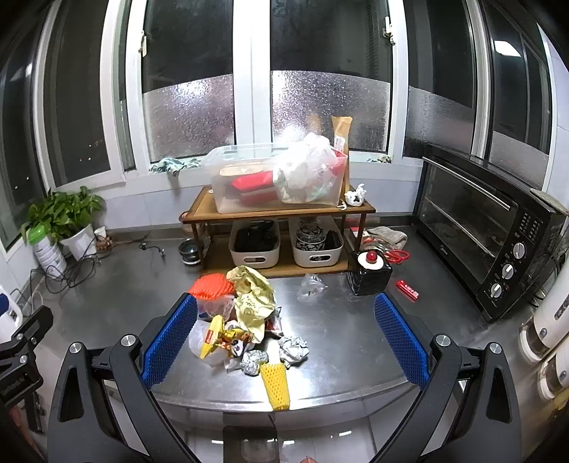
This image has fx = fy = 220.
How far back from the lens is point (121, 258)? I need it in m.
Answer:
0.645 m
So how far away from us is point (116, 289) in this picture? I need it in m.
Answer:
0.520 m
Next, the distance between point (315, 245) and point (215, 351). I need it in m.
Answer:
0.359 m
